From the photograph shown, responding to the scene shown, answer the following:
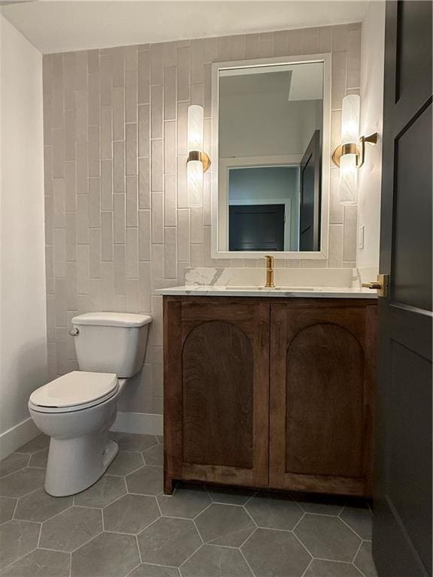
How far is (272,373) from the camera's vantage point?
1.47 m

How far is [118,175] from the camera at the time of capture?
7.01ft

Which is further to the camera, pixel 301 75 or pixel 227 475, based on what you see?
pixel 301 75

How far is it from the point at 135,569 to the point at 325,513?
777 mm

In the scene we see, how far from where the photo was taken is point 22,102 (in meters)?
2.04

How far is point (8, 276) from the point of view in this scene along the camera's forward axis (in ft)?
6.45

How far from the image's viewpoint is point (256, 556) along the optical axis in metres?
1.25

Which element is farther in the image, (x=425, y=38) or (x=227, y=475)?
(x=227, y=475)

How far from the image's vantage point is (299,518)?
1.45 meters

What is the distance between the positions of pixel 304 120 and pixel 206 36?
731mm

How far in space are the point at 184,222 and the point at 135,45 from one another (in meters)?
1.07

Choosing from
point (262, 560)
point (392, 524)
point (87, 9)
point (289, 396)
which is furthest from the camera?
point (87, 9)

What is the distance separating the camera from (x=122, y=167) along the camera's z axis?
6.99ft

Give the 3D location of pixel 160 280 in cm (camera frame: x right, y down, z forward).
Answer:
(-33, -5, 212)

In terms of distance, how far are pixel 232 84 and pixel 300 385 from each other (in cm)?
167

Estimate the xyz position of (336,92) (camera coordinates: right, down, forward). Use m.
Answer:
(0.65, -1.06, 1.93)

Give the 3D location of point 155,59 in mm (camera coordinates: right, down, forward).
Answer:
(-354, -1324, 2068)

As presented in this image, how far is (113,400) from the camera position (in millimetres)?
1701

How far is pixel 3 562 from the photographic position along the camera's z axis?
1216mm

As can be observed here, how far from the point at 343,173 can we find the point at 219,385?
123 cm

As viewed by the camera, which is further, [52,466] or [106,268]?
[106,268]

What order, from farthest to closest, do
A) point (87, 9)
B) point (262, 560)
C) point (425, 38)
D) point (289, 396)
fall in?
point (87, 9), point (289, 396), point (262, 560), point (425, 38)

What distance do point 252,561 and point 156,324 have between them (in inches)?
49.6
